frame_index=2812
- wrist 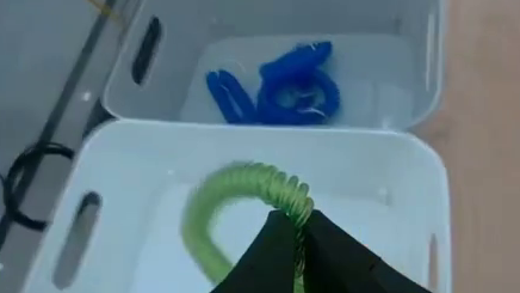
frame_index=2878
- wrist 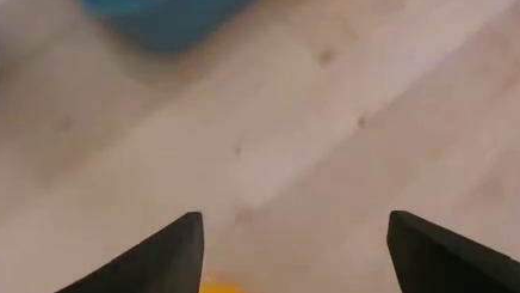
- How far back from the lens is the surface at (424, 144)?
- About 0.26 metres
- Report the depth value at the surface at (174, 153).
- About 0.25 metres
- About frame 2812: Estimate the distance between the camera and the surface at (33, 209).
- About 1.29 metres
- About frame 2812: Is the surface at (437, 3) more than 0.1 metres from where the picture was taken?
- Yes
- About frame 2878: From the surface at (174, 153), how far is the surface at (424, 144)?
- About 0.17 metres
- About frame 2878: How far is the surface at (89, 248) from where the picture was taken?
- About 0.24 metres
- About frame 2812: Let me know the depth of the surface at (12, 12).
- About 2.03 metres
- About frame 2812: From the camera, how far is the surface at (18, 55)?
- About 1.85 metres
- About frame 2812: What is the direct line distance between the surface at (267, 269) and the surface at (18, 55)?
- About 2.17 metres
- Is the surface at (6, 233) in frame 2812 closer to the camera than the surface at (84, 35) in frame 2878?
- No
